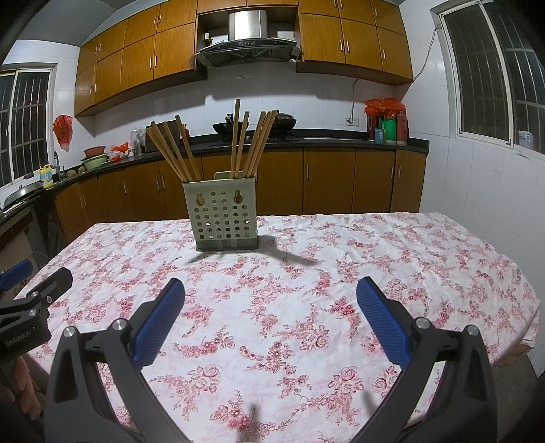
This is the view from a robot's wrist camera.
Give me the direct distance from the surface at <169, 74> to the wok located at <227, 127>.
around 780 millimetres
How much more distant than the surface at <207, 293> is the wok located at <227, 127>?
around 1232 millimetres
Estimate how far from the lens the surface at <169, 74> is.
around 1323 millimetres
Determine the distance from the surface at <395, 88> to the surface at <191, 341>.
around 2618 millimetres
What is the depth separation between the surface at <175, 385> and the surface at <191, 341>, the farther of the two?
around 59 millimetres
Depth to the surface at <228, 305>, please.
around 274 millimetres
